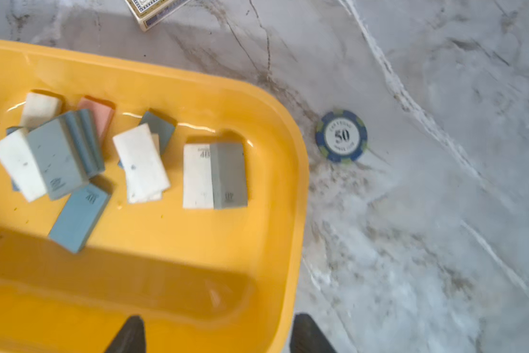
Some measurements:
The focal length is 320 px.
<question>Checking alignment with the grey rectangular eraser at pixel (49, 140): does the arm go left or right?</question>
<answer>left</answer>
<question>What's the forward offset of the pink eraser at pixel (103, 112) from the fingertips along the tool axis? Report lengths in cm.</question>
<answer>16.2</answer>
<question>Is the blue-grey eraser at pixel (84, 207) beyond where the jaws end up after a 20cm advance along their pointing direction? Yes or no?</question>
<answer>no</answer>
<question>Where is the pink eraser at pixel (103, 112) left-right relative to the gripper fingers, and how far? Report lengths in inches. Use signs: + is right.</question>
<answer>-3.5</answer>
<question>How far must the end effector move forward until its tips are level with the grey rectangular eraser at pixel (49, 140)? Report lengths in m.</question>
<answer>0.124</answer>
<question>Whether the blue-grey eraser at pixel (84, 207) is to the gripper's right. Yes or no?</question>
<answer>no</answer>
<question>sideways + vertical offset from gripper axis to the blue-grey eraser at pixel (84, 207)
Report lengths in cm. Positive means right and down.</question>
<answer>(-9.8, 4.9)</answer>
